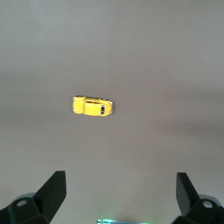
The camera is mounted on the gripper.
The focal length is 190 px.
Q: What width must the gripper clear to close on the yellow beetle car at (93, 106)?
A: approx. 49mm
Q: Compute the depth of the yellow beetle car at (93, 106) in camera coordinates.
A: approx. 500mm
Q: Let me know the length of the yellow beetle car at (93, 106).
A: approx. 111mm
